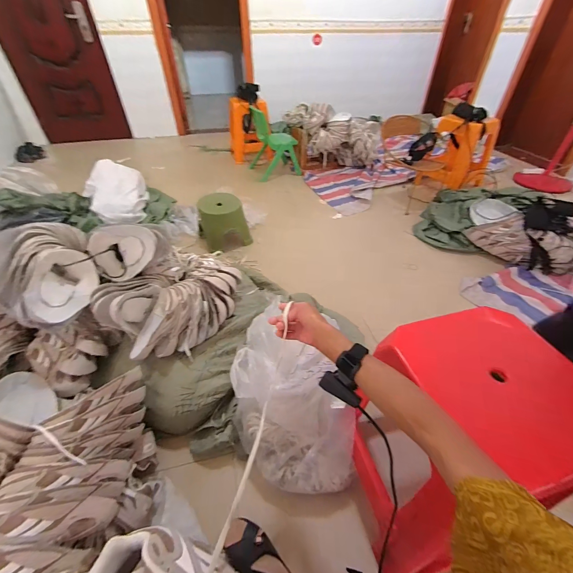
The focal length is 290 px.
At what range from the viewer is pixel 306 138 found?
2.385 meters

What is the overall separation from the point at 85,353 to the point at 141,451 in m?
0.339

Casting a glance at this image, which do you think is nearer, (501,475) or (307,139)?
(501,475)

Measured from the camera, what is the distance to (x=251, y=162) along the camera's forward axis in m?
2.619

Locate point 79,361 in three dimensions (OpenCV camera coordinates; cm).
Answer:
(-62.0, 22.6, 85.5)

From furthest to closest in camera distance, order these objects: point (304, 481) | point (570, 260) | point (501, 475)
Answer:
point (570, 260) > point (304, 481) > point (501, 475)

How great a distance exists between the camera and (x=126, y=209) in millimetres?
1737

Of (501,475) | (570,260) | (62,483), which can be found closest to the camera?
(501,475)

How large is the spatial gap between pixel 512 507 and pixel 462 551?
74mm

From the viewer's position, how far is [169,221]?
181.7 centimetres

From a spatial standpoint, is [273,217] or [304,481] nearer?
[304,481]

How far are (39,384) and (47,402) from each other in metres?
0.100

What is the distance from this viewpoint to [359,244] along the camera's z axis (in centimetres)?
176.8

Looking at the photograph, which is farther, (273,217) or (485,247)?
(273,217)

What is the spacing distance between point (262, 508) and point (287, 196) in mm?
1879

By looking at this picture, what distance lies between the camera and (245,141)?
2577 millimetres

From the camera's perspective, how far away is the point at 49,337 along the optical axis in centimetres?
88.8

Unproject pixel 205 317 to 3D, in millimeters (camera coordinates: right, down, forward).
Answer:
(-260, 101, 912)

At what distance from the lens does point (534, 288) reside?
1337 millimetres

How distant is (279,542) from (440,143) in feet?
8.489

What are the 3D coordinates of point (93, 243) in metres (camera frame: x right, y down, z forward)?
(-0.650, -0.145, 0.962)

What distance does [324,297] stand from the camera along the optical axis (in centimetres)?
138.4

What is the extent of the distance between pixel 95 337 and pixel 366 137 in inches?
97.10
